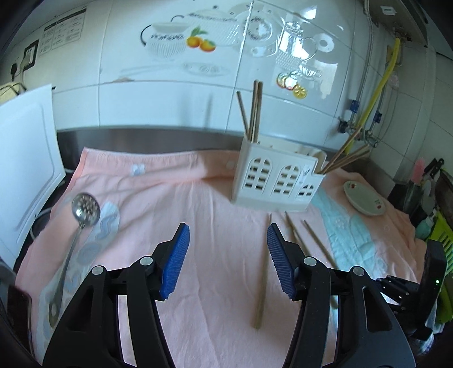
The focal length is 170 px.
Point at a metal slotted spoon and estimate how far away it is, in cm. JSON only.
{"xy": [85, 207], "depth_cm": 23.3}
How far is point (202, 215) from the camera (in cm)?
32.7
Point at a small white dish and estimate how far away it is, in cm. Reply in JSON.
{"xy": [362, 197], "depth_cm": 48.9}
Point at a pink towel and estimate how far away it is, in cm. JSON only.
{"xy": [145, 194], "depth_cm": 33.1}
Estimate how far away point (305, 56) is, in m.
0.33
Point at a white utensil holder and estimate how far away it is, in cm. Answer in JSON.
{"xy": [276, 177], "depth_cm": 33.2}
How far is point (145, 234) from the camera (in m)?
0.26
